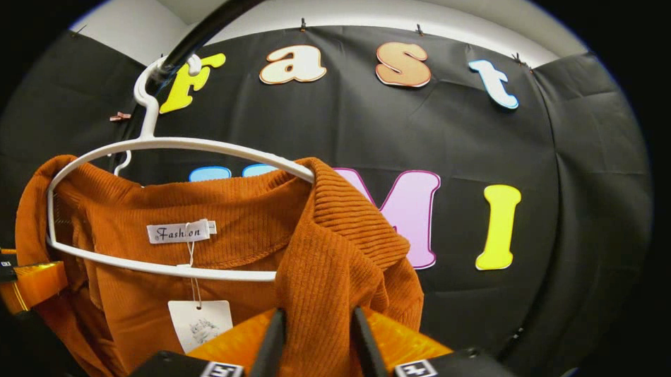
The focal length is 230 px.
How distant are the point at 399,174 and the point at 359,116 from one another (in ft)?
0.77

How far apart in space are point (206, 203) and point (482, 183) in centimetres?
70.8

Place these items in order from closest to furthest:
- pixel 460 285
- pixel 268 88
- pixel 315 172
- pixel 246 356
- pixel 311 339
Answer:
pixel 246 356 → pixel 311 339 → pixel 315 172 → pixel 460 285 → pixel 268 88

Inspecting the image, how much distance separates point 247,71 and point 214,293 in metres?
0.85

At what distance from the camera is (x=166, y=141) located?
0.375 feet

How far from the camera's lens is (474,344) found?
1.691ft

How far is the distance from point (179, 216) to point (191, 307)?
0.263 ft

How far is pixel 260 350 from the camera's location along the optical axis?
0.07 m

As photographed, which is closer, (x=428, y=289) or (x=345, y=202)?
(x=345, y=202)

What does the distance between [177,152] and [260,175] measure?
2.359ft

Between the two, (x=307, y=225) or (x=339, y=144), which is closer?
(x=307, y=225)

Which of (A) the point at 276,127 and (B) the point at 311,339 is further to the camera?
(A) the point at 276,127

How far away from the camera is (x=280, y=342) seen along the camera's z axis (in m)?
0.09

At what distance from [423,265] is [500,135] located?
56.7cm

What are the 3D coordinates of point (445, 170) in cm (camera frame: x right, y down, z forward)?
(32.1, -6.5, 60.6)

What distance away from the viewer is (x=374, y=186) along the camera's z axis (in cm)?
61.1

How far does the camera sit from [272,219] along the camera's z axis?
145 millimetres

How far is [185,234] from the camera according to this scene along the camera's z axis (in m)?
0.13

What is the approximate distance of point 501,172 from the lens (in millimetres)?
591

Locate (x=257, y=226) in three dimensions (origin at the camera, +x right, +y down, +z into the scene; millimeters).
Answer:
(-52, 29, 143)

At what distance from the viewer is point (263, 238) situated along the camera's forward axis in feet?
0.47

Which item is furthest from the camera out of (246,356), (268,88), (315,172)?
(268,88)

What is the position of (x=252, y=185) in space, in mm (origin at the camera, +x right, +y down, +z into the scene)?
(-58, -3, 152)
